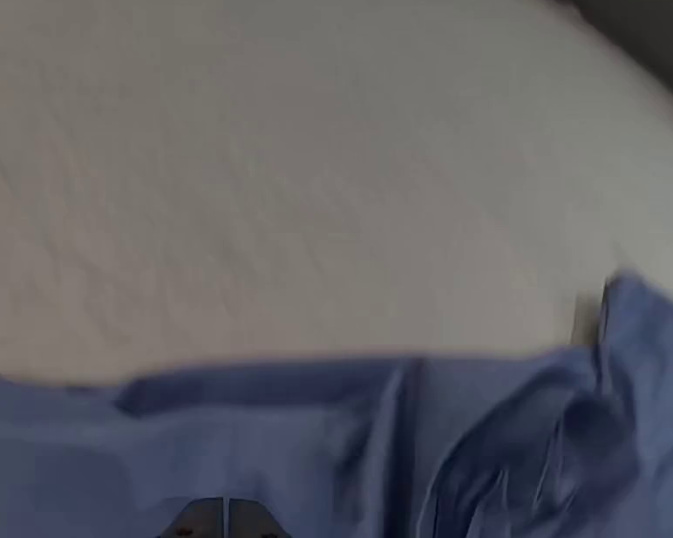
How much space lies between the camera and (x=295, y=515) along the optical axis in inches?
5.87

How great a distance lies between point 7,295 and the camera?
0.16 meters

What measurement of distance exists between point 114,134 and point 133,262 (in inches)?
3.58

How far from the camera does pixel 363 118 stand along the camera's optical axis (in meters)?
0.34

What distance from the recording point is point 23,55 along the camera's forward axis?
0.27 m

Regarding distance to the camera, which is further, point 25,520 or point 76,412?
point 76,412

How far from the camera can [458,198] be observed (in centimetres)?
31.0

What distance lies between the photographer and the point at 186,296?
19.5 centimetres

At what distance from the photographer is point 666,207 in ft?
1.52

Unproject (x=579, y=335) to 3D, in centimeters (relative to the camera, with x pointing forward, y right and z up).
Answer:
(27.0, 14.3, -3.6)

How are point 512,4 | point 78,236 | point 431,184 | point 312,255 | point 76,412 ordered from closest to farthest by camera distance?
1. point 76,412
2. point 78,236
3. point 312,255
4. point 431,184
5. point 512,4

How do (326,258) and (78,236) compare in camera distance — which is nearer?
(78,236)

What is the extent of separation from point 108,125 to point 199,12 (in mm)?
191

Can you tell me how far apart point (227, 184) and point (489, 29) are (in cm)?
55.8

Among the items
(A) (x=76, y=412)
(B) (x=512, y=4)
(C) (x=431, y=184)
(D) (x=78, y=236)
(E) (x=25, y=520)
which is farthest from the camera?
(B) (x=512, y=4)

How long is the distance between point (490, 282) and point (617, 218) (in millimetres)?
208

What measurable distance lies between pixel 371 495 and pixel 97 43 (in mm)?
330

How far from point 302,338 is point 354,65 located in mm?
273

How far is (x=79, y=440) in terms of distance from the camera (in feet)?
0.46

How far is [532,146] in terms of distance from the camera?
0.41 metres

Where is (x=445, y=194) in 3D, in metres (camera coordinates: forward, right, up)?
(0.308, 0.069, 0.047)

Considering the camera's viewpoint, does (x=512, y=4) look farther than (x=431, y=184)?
Yes

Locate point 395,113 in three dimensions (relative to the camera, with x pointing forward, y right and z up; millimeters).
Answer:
(355, 46, 113)
